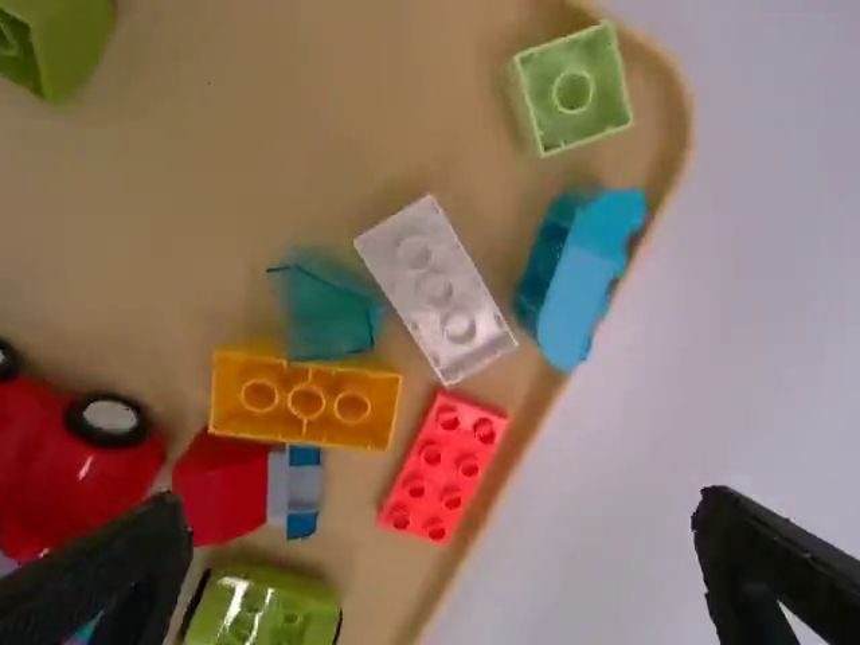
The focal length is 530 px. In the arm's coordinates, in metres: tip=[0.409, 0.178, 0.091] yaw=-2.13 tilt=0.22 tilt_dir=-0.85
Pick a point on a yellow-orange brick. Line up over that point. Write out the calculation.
Yellow-orange brick: at (305, 399)
Spot straight below the gripper: (425, 354)
Offset right in the picture ≈ -0.043 m
Offset up in the picture ≈ -0.013 m
Picture right, in the arm's axes = (cos(yaw), sin(yaw)) = (cos(-2.13), sin(-2.13)) = (-0.531, -0.848)
Picture up, in the arm's axes = (-sin(yaw), cos(yaw)) = (0.848, -0.531)
Move = offset right × picture right + offset up × picture up = -0.043 × (-0.531, -0.848) + (-0.013) × (0.848, -0.531) = (0.012, 0.043) m
Goal = tip + move = (0.409, 0.178) + (0.012, 0.043) = (0.421, 0.221) m
Length of the move = √(0.012² + 0.043²) = 0.045 m
Lined up to begin with (within 0.02 m)? 0.045 ≥ 0.02, so no
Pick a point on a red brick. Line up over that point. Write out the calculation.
Red brick: at (441, 466)
Spot straight below the gripper: (425, 354)
Offset right in the picture ≈ 0.006 m
Offset up in the picture ≈ -0.048 m
Picture right, in the arm's axes = (cos(yaw), sin(yaw)) = (cos(-2.13), sin(-2.13)) = (-0.531, -0.848)
Picture up, in the arm's axes = (-sin(yaw), cos(yaw)) = (0.848, -0.531)
Move = offset right × picture right + offset up × picture up = 0.006 × (-0.531, -0.848) + (-0.048) × (0.848, -0.531) = (-0.044, 0.020) m
Goal = tip + move = (0.409, 0.178) + (-0.044, 0.020) = (0.365, 0.198) m
Length of the move = √((-0.044)² + 0.020²) = 0.048 m
Lined up to begin with (within 0.02 m)? 0.048 ≥ 0.02, so no
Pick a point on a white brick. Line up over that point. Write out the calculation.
White brick: at (436, 289)
Spot straight below the gripper: (425, 354)
Offset right in the picture ≈ 0.003 m
Offset up in the picture ≈ 0.025 m
Picture right, in the arm's axes = (cos(yaw), sin(yaw)) = (cos(-2.13), sin(-2.13)) = (-0.531, -0.848)
Picture up, in the arm's axes = (-sin(yaw), cos(yaw)) = (0.848, -0.531)
Move = offset right × picture right + offset up × picture up = 0.003 × (-0.531, -0.848) + 0.025 × (0.848, -0.531) = (0.020, -0.016) m
Goal = tip + move = (0.409, 0.178) + (0.020, -0.016) = (0.429, 0.162) m
Length of the move = √(0.020² + (-0.016)²) = 0.026 m
Lined up to begin with (within 0.02 m)? 0.026 ≥ 0.02, so no
